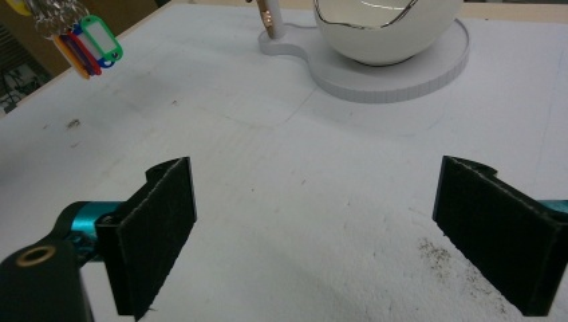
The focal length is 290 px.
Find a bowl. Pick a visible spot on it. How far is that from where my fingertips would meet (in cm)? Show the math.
Where the fingertips would meet: at (306, 177), depth ≈ 11.2 cm
Bowl: at (379, 31), depth ≈ 24.1 cm
Forward = object depth - fingertip depth = 24.1 - 11.2 = 12.9 cm
Right of the fingertips ≈ 7.1 cm
Down from the fingertips ≈ -11.3 cm
Distance = sqrt(forward^2 + right^2 + down^2) = sqrt(12.9^2 + 7.1^2 + (-11.3)^2) = 18.6 cm
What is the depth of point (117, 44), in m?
0.28
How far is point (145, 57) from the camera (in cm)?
48.5
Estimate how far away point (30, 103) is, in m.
0.48
